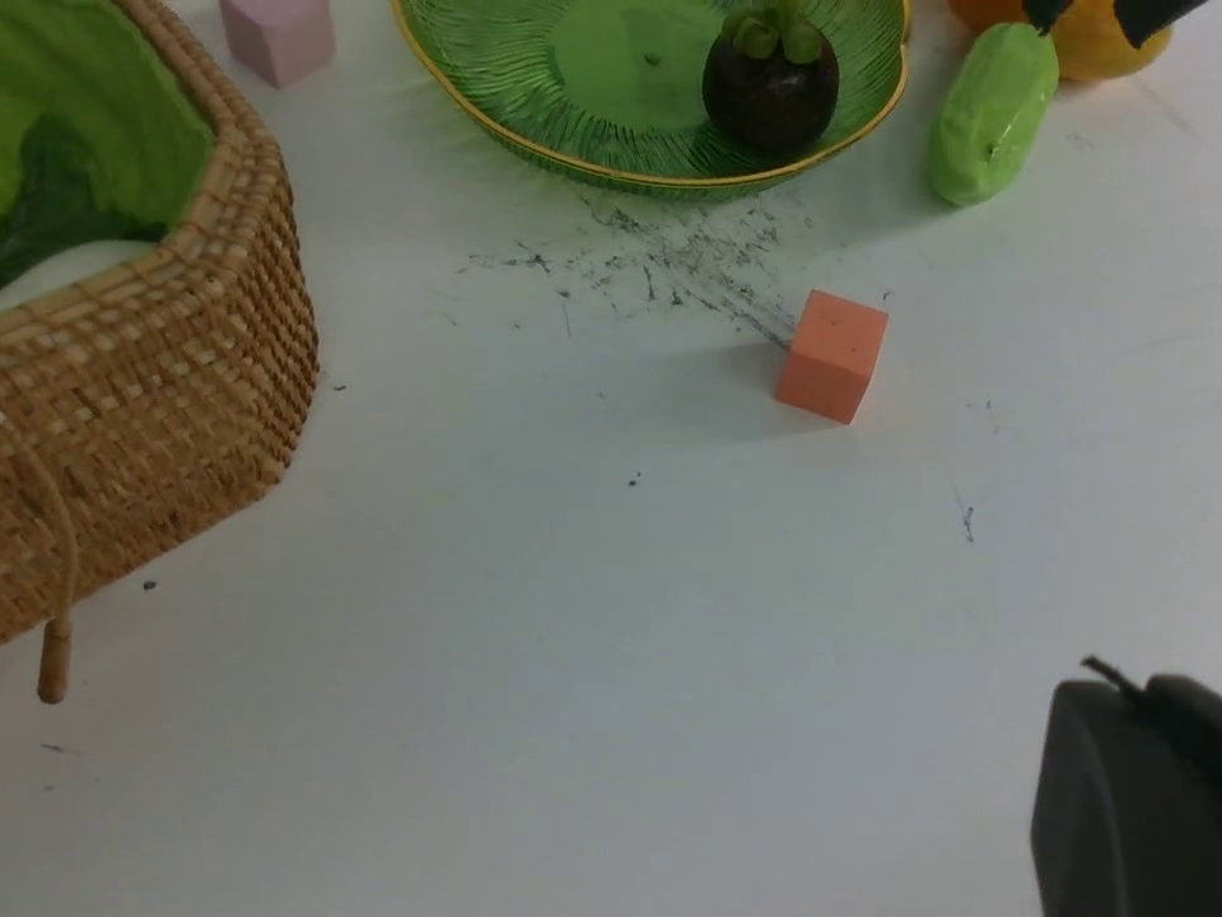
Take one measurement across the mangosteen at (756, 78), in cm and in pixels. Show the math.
Real size ≈ 6.0 cm
Opposite edges: (703, 78), (838, 78)
Size in the image = 838 − 703 = 135 px
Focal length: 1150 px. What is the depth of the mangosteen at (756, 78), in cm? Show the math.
Distance from the camera = focal length × real size / size in the image = 1150 × 6.0 / 135 = 51.1 cm
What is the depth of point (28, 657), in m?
0.383
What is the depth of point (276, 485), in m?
0.432
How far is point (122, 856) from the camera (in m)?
0.356
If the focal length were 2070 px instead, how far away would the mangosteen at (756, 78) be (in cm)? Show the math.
Distance from the camera = focal length × real size / size in the image = 2070 × 6.0 / 135 = 92.0 cm
